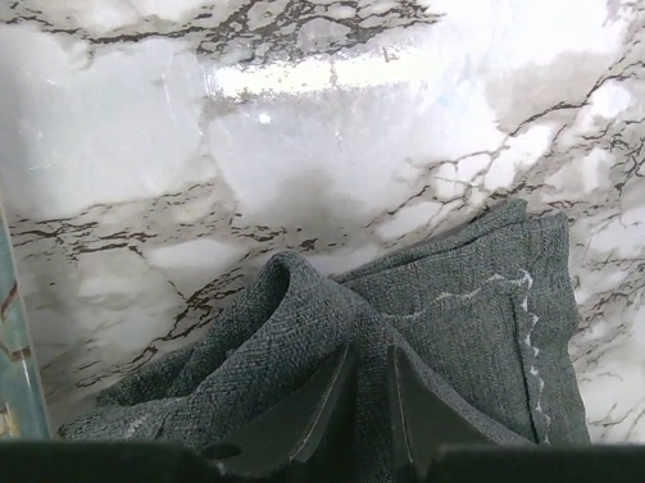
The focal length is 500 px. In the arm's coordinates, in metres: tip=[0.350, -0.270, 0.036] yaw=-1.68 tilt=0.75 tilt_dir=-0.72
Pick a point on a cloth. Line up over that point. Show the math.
Cloth: at (475, 301)
Spot straight below the gripper: (366, 355)
Gap right in the picture ≈ 0.049 m
Gap up in the picture ≈ 0.006 m
Picture right, in the arm's axes = (cos(yaw), sin(yaw)) = (cos(-1.68), sin(-1.68)) = (-0.109, -0.994)
Picture up, in the arm's axes = (-sin(yaw), cos(yaw)) = (0.994, -0.109)
Move = gap right · picture right + gap up · picture up = 0.049 · (-0.109, -0.994) + 0.006 · (0.994, -0.109) = (0.001, -0.049) m
Target = tip + move = (0.350, -0.270) + (0.001, -0.049) = (0.351, -0.319) m
Length of the move = √(0.001² + (-0.049)²) = 0.049 m
Lined up to begin with (within 0.02 m)? 0.049 ≥ 0.02, so no
